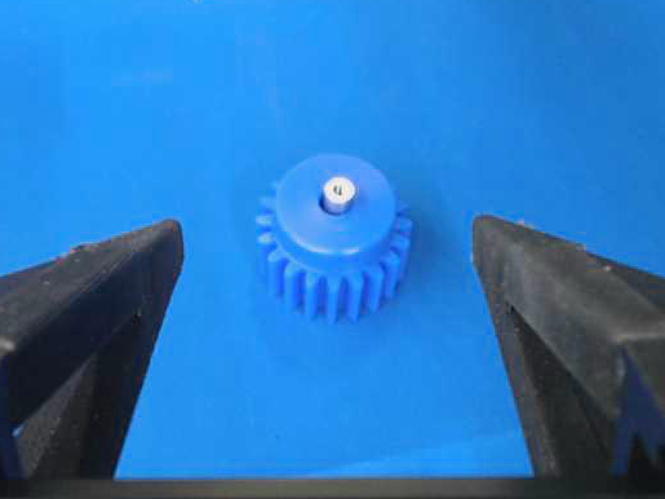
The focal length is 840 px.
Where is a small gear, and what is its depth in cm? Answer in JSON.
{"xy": [333, 225], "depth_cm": 32.6}
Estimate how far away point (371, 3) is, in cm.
46.5
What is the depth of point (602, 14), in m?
0.467
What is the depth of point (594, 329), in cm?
9.8
